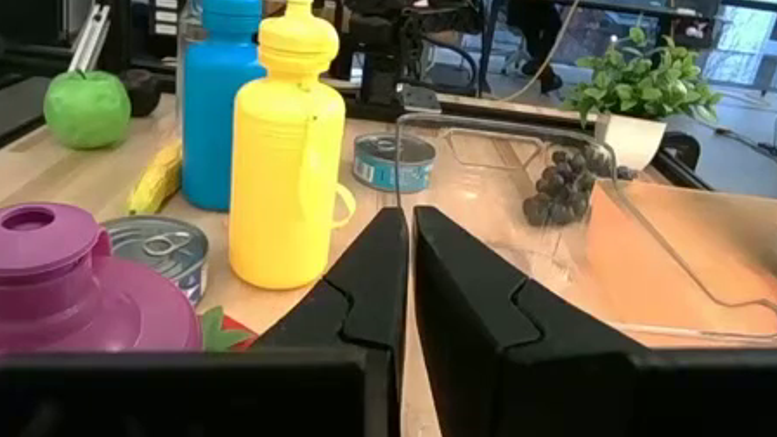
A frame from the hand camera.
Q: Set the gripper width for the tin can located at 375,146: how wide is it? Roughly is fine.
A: 8cm
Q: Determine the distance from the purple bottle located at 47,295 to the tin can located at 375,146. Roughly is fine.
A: 49cm
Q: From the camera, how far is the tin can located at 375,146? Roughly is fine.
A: 59cm
